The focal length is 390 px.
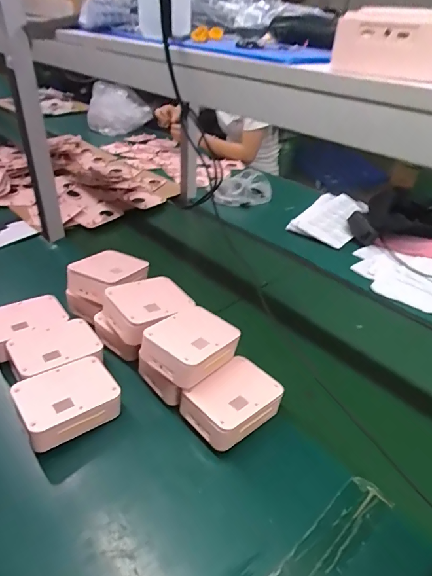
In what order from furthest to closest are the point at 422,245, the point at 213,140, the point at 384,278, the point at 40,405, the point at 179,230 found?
the point at 213,140 > the point at 179,230 > the point at 422,245 > the point at 384,278 > the point at 40,405

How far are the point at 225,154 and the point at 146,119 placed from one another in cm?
56.8

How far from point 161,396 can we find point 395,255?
712mm

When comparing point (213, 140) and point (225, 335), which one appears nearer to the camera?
point (225, 335)

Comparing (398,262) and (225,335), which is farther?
(398,262)

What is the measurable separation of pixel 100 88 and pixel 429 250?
1.47 meters

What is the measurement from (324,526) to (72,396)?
0.36 metres

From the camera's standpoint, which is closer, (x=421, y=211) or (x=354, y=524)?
(x=354, y=524)

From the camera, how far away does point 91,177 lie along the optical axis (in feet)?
4.07

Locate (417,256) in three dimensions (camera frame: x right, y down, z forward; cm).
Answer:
(51.1, -8.1, 99.3)

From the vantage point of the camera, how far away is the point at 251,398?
54.8 cm

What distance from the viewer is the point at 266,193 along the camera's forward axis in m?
1.27

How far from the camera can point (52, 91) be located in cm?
220.3

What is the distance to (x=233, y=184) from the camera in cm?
121.7

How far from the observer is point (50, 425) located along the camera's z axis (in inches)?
19.99

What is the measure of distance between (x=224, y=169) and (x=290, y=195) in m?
0.32

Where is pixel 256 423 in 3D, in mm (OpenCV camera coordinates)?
(57, 188, 545)

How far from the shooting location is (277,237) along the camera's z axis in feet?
3.84

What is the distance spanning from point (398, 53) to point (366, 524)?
1.647 feet

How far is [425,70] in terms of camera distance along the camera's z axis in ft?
1.06

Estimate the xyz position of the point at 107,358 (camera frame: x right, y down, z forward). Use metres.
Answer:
(-0.181, 0.117, 0.652)

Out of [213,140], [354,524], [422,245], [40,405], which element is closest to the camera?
[354,524]

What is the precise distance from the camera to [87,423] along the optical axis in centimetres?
54.2
